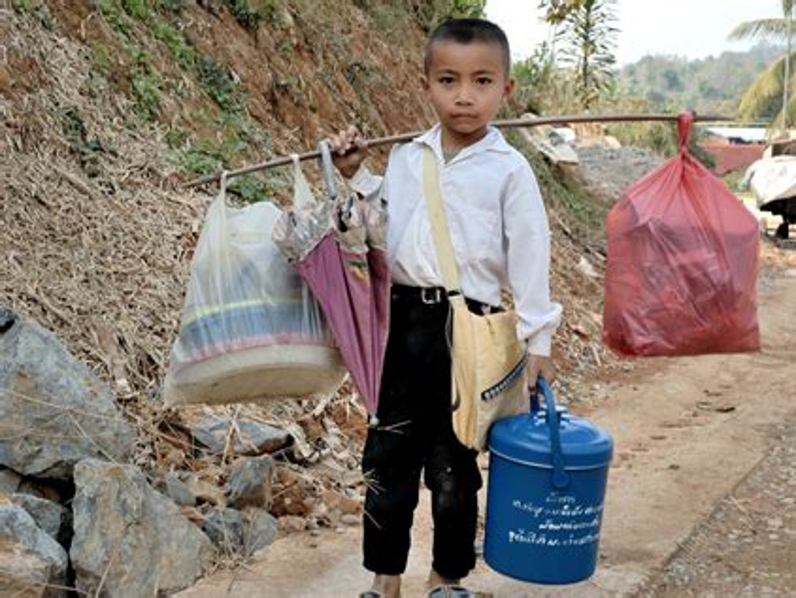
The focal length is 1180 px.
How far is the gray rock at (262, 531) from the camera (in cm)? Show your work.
Endpoints: (253, 508), (253, 555)
Physical size ~ 16.6 cm
Size in pixels = 555 - 508 = 47 px
Depth = focal length * physical size / size in pixels = 1180 * 16.6 / 47 = 416.8 cm
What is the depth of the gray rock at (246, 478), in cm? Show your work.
Endpoints: (250, 456), (250, 506)
Physical size ~ 18.2 cm
Size in pixels = 506 - 456 = 50 px
Depth = focal length * physical size / size in pixels = 1180 * 18.2 / 50 = 429.5 cm
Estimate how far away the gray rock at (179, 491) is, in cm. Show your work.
Endpoints: (163, 477), (195, 505)
Physical size ~ 14.8 cm
Size in pixels = sqrt((195 - 163)**2 + (505 - 477)**2) = 43 px
Depth = focal length * physical size / size in pixels = 1180 * 14.8 / 43 = 406.1 cm
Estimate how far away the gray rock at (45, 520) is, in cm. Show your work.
Endpoints: (12, 495), (68, 538)
Physical size ~ 21.2 cm
Size in pixels = sqrt((68 - 12)**2 + (538 - 495)**2) = 71 px
Depth = focal length * physical size / size in pixels = 1180 * 21.2 / 71 = 352.3 cm
